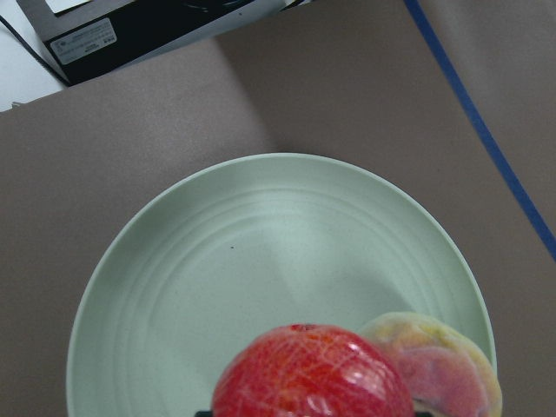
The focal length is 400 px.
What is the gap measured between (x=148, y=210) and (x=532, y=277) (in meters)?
0.256

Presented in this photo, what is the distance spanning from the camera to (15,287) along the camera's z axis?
0.229 metres

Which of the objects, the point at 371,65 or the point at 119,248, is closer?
the point at 119,248

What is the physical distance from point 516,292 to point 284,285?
159mm

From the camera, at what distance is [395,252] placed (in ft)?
0.828

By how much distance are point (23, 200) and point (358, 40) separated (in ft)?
0.827

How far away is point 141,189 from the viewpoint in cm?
25.2

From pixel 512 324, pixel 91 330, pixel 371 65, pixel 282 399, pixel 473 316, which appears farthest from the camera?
pixel 371 65

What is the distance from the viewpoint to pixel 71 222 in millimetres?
241

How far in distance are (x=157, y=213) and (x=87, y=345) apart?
0.076m

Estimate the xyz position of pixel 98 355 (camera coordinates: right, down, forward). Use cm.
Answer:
(-9.3, 7.7, 20.7)

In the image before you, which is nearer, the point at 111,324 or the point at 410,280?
the point at 111,324

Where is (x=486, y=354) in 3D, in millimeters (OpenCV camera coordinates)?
(118, 84, 227)

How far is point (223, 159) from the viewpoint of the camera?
263 millimetres

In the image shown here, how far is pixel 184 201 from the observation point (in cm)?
23.1

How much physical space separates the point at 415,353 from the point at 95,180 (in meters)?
0.206

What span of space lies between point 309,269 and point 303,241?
0.018 metres

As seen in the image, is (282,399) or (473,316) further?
(473,316)

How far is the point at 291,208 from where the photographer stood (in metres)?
0.252

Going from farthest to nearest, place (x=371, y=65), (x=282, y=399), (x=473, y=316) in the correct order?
1. (x=371, y=65)
2. (x=473, y=316)
3. (x=282, y=399)

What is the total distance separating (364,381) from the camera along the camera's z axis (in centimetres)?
14.7

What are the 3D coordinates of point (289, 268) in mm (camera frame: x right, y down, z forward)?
(7, 38, 247)

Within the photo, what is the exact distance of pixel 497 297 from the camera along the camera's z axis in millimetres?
267
